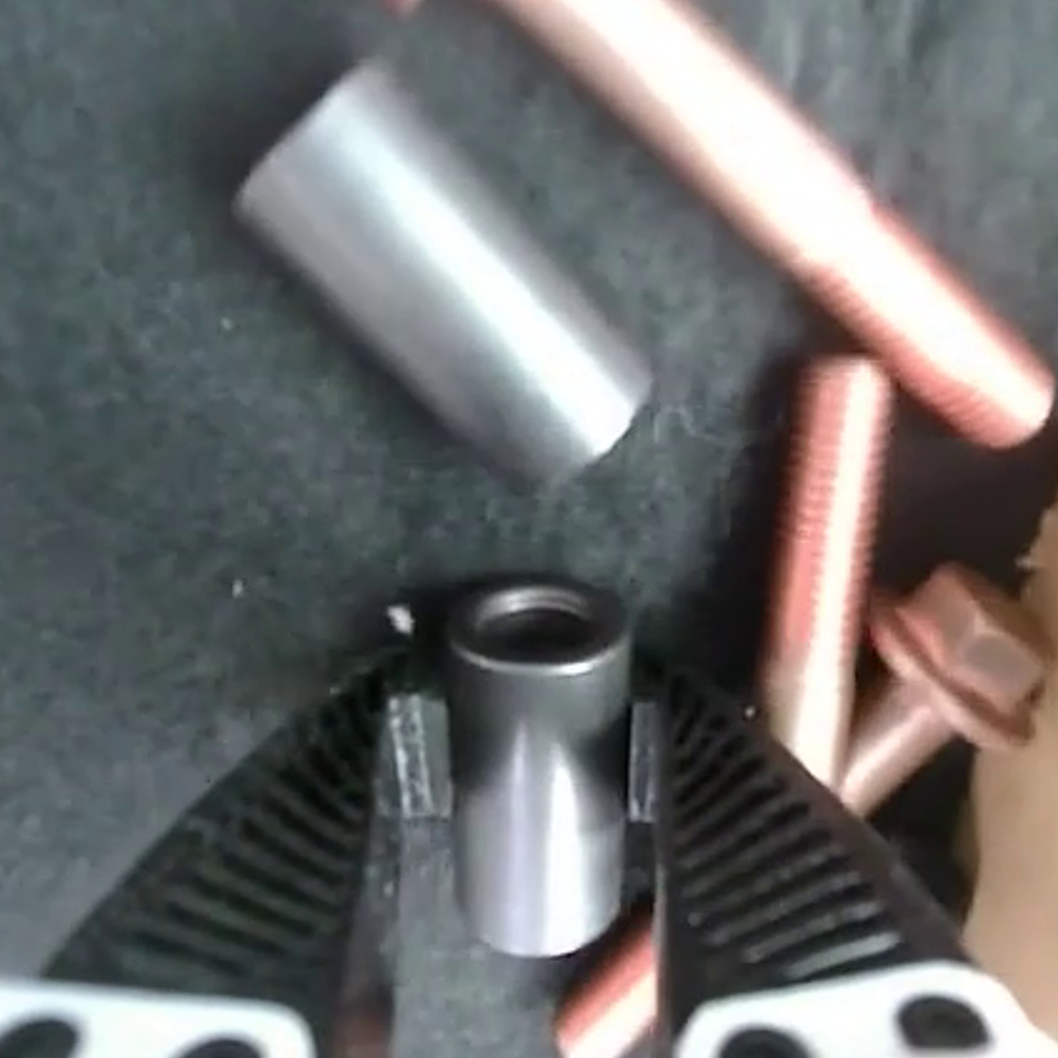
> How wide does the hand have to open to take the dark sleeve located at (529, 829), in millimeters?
19 millimeters or so.
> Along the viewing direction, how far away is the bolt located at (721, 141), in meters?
0.109 meters from the camera.
